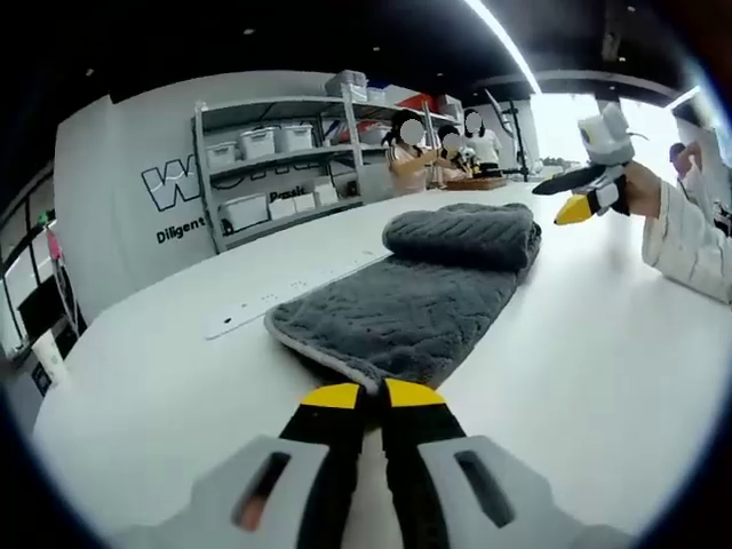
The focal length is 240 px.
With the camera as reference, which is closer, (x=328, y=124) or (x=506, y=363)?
(x=506, y=363)

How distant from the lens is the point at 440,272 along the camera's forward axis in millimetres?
232

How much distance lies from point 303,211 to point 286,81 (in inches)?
71.86

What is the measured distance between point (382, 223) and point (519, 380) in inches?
21.11

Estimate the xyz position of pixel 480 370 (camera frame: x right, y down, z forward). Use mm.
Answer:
(66, 57, 125)

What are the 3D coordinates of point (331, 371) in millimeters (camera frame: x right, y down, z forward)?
(-25, 62, 145)

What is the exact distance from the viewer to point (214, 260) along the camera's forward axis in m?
0.655

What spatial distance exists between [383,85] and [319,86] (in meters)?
1.399

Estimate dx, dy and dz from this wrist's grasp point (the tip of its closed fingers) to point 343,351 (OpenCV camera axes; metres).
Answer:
(-0.013, -0.005, 0.014)

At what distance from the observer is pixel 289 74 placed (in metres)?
2.125

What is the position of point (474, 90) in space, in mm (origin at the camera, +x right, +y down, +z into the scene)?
(2305, -4074, 3831)

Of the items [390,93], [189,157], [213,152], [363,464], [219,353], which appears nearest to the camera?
[363,464]

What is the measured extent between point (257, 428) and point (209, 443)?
0.036m

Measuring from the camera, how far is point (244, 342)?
198 millimetres

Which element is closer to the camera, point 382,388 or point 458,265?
point 382,388

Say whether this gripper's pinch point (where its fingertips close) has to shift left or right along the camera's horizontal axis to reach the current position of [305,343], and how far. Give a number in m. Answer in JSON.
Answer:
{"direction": "left", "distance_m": 0.040}

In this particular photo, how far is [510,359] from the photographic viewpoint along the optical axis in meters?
0.124

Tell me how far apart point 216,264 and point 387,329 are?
2.024ft

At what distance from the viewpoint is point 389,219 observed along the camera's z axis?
2.121 feet

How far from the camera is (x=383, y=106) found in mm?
2479

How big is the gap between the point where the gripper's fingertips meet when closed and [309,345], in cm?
4.3

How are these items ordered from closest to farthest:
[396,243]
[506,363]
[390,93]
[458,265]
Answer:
[506,363], [458,265], [396,243], [390,93]

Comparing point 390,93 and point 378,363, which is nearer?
point 378,363

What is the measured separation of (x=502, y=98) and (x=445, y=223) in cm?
649.5

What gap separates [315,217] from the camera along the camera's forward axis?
2750 millimetres

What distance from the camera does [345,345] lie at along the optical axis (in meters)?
0.142

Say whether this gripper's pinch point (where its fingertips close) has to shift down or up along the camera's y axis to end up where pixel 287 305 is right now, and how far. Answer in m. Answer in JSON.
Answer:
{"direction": "up", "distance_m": 0.022}
